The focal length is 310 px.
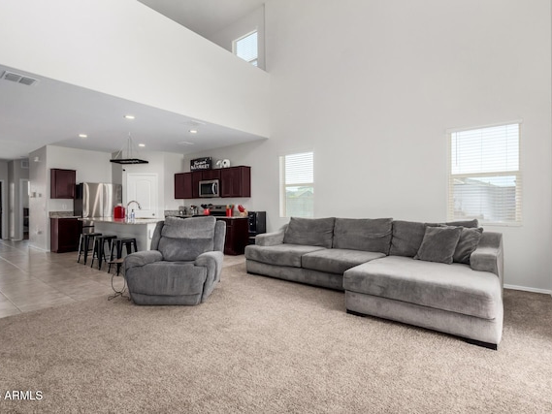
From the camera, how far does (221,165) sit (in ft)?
25.5

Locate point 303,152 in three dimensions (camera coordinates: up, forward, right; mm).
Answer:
(1116, 6350, 562)

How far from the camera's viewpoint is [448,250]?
135 inches

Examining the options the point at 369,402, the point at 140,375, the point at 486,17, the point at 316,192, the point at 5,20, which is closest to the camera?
the point at 369,402

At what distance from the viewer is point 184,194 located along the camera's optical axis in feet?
28.1

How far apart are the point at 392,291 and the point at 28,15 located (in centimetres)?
484

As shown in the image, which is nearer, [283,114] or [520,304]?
[520,304]

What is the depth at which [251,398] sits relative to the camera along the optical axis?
1819 millimetres

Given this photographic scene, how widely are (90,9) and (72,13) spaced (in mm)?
245

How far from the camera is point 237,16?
7547mm

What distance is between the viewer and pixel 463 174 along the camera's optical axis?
14.6 feet

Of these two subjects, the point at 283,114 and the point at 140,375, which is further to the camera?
the point at 283,114

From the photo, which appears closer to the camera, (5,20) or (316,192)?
(5,20)

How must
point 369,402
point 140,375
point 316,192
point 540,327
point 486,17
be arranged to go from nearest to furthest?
point 369,402
point 140,375
point 540,327
point 486,17
point 316,192

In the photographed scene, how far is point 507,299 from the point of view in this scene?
3.64 meters

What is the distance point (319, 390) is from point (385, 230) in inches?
113

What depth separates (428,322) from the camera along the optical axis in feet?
8.77

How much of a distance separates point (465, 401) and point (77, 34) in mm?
5266

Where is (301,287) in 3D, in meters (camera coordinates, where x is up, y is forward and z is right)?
(-1.09, 4.18, 0.34)

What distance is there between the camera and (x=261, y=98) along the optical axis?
6753mm

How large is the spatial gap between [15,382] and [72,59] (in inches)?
140

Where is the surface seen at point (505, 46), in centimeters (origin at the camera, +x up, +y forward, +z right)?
(215, 405, 306)

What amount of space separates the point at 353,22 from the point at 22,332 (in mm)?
6351
